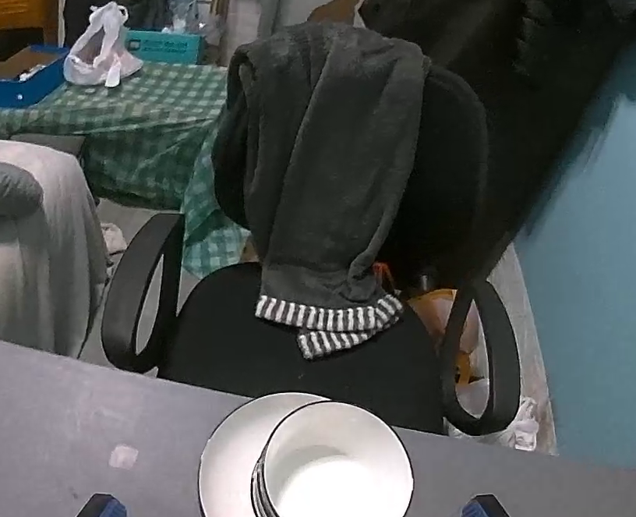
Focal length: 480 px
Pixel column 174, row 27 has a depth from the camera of 179.8 cm.
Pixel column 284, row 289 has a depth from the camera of 84.4 cm.
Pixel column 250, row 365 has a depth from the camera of 74.5 cm.
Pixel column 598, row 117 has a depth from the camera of 91.9 cm.
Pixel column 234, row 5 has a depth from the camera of 217.7 cm.
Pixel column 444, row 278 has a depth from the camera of 137.2 cm.
